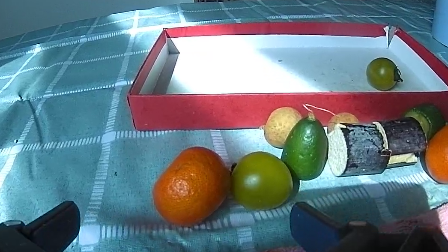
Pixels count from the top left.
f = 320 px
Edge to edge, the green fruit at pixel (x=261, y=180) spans 0.035 meters.
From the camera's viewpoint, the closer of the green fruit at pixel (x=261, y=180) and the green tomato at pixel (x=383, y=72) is the green fruit.
